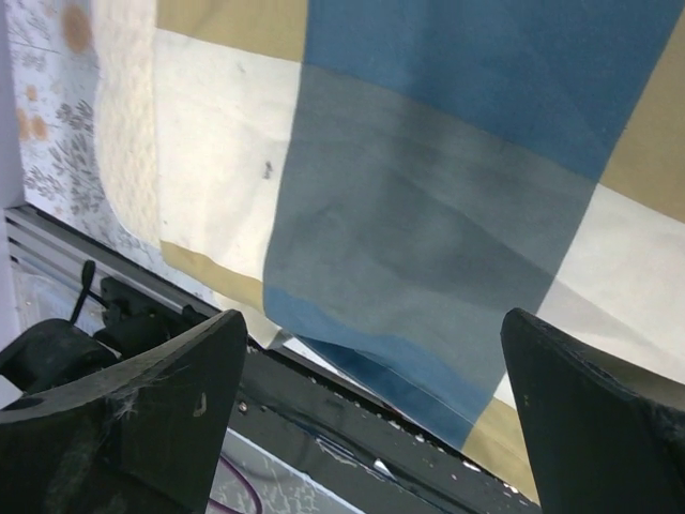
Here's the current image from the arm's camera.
The camera sees the pillowcase seen at (x=431, y=214) at a depth of 234mm.
The camera sees the surface at (x=267, y=89) at a depth of 266mm.
The camera sees the surface at (x=459, y=314) at a depth of 245mm.
The camera sees the surface at (x=524, y=266) at a depth of 215mm.
The camera sees the surface at (x=463, y=352) at a depth of 254mm.
The camera sees the surface at (x=503, y=245) at a depth of 218mm.
From the surface at (x=524, y=266) to the pillowcase seen at (x=431, y=214) it is 52mm.
For the surface at (x=592, y=103) versus the surface at (x=254, y=76), the deeper object is the surface at (x=254, y=76).
